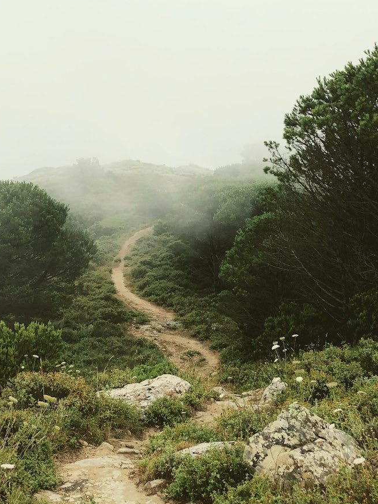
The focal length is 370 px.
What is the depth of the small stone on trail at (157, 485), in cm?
553.1
